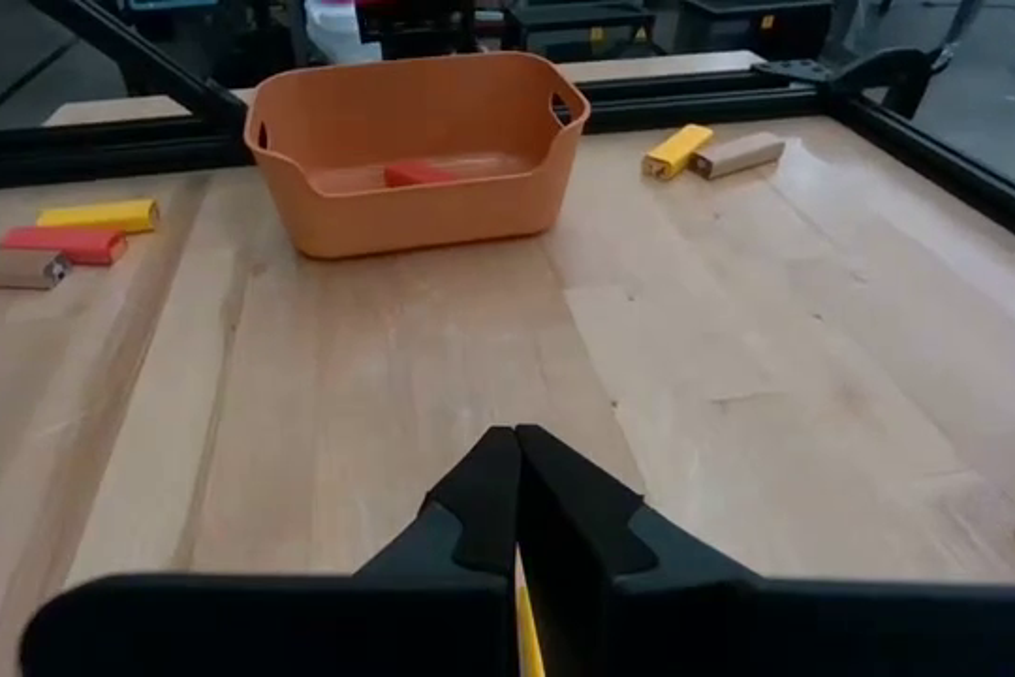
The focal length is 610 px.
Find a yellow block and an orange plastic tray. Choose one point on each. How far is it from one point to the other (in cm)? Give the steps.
Yellow block: at (132, 217), depth ≈ 41.2 cm
Orange plastic tray: at (446, 111), depth ≈ 45.1 cm
Difference in the image plane ≈ 22.9 cm
Depth difference = 45.1 - 41.2 = 3.9 cm
Distance = √(difference in the image plane² + depth difference²) = √(22.9² + 3.9²) = 23.2 cm
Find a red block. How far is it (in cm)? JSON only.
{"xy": [91, 245], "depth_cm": 38.8}
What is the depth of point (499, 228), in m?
0.381
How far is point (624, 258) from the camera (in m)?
0.378
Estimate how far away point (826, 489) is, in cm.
24.9
